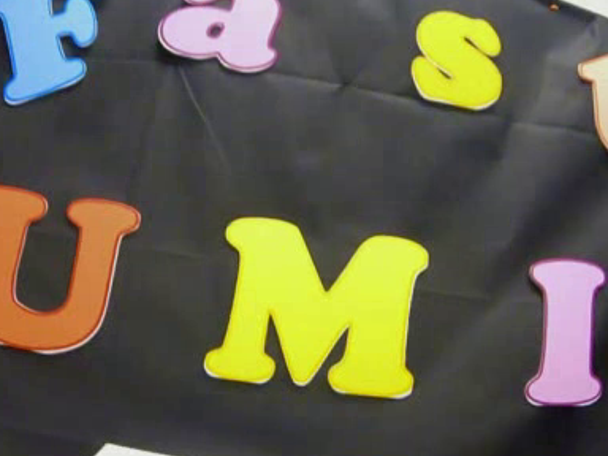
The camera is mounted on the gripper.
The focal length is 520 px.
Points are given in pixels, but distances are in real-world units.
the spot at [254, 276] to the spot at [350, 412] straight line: 11.2in
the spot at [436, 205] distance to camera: 32.6in
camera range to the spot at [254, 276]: 29.9in
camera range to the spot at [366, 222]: 31.7in
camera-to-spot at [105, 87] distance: 30.7in
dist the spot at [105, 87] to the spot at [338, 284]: 21.0in
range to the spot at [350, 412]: 28.9in
